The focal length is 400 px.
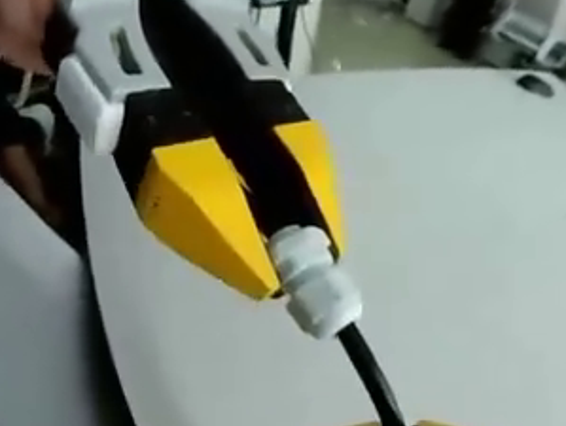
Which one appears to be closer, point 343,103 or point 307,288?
point 307,288

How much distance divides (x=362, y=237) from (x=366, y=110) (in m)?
0.275

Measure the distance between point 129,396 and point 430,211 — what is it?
356mm

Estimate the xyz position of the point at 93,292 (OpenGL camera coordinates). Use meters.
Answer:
(-0.180, -0.069, -0.338)

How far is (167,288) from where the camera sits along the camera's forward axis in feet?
1.092

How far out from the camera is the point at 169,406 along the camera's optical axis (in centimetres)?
25.6

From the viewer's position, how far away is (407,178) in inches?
18.41

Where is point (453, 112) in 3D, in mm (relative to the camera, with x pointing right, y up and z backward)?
(283, 176, -623)

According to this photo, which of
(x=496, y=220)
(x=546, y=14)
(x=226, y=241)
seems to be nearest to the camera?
(x=226, y=241)

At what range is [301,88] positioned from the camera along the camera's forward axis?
63.0 cm

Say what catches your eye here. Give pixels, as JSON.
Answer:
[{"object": "thin black cable", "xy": [371, 373]}, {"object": "pale cable gland", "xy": [313, 281]}]

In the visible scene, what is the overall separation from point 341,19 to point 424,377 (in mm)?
3770

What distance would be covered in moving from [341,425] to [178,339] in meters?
0.138

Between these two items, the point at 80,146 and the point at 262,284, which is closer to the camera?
the point at 262,284

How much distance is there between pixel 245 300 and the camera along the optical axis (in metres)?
0.328

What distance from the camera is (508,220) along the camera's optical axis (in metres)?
0.421

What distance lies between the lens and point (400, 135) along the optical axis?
544mm

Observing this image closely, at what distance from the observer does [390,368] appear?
0.283m
